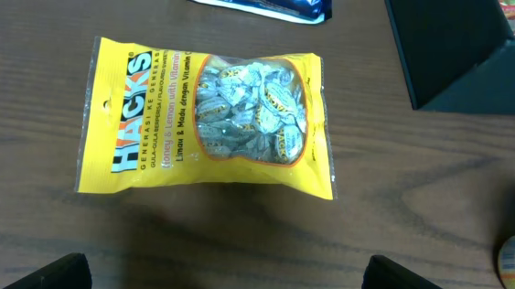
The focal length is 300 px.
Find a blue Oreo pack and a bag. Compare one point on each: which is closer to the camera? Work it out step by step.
Blue Oreo pack: pixel (315, 15), depth ≈ 26.0 cm
Bag: pixel (198, 118), depth ≈ 18.6 cm
Depths: 18.6 < 26.0
Answer: bag
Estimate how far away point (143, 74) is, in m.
0.205
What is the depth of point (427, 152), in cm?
23.2
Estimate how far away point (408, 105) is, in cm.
24.6
